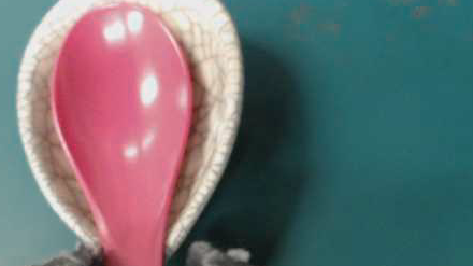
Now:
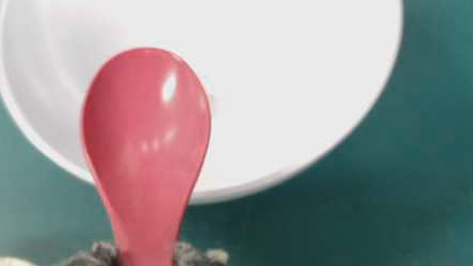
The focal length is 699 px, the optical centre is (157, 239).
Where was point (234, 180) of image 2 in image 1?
out of view
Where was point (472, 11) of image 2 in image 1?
out of view
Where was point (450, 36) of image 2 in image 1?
out of view
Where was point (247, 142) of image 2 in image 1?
out of view
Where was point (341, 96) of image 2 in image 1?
out of view
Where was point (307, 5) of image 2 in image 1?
out of view
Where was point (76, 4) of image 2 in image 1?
out of view
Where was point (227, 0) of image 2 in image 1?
out of view
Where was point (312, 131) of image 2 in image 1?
out of view
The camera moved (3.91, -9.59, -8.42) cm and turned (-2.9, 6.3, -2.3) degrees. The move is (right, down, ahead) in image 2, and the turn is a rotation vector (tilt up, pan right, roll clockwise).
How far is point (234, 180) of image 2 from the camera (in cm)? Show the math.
Match in image 1: out of view, so can't triangulate
Estimated depth: about 24.7 cm
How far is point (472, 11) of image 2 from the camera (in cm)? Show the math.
Match in image 1: out of view, so can't triangulate
Estimated depth: about 32.8 cm
